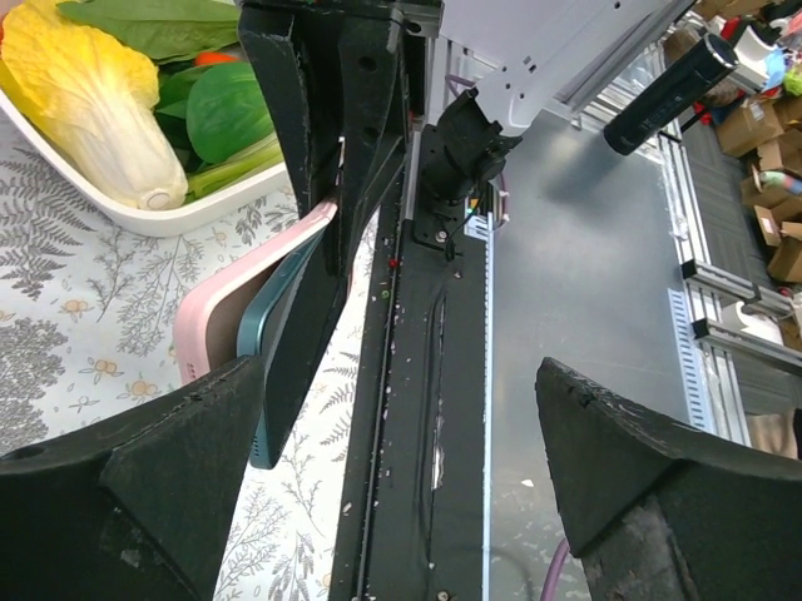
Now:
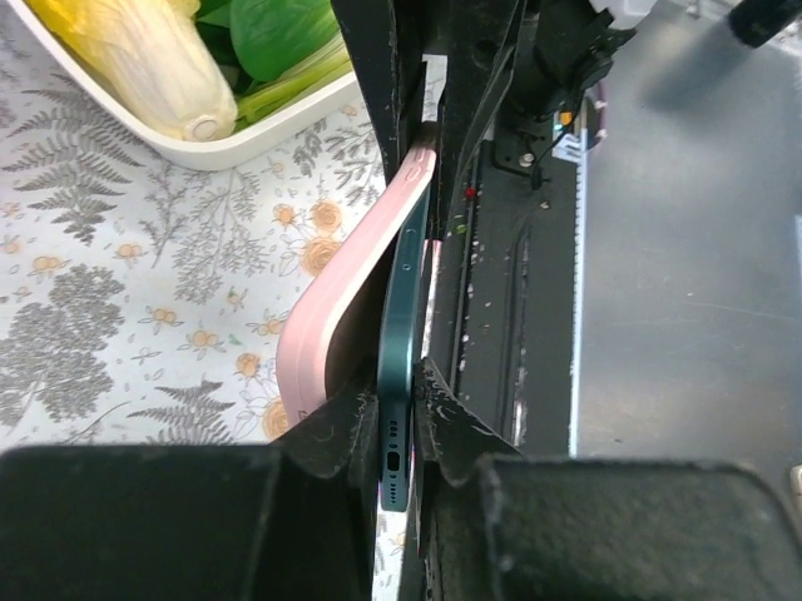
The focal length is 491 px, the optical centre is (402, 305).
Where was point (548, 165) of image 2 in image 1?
[460, 242]
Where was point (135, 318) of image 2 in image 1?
[76, 368]
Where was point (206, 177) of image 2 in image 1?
[154, 242]
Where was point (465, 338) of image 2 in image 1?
[388, 390]
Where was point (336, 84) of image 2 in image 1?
[276, 168]
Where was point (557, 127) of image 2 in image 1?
[468, 210]
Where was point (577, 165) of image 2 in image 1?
[485, 242]
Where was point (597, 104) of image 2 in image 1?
[500, 193]
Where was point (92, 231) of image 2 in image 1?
[40, 287]
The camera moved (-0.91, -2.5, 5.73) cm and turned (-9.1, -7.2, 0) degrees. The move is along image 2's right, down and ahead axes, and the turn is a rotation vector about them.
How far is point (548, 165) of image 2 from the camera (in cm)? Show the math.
Same point in image 1: (460, 242)
Lens distortion: small
Corrected for the turn = (460, 242) rotated by (9.1, 7.2, 0) degrees = (527, 158)
Disparity in x = 527 − 548 = -21 px
Pixels from centre = 527 − 402 = 125 px
Depth = (focal length × move right − pixels from centre × move ahead) / disparity = (491 × (-0.91) − 125 × 5.73) / (-21) = (-446.81 − 716.25) / (-21) = -1163.06 / (-21) = 55.4 cm
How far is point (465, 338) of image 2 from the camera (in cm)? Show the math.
Same point in image 1: (388, 390)
Lens distortion: small
Corrected for the turn = (388, 390) rotated by (9.1, 7.2, 0) degrees = (450, 311)
Disparity in y = 311 − 338 = -27 px
Pixels from centre = 311 − 305 = 6 px
Depth = (focal length × move down − pixels from centre × move ahead) / disparity = (491 × (-2.5) − 6 × 5.73) / (-27) = (-1227.5 − 34.38) / (-27) = -1261.88 / (-27) = 46.7 cm
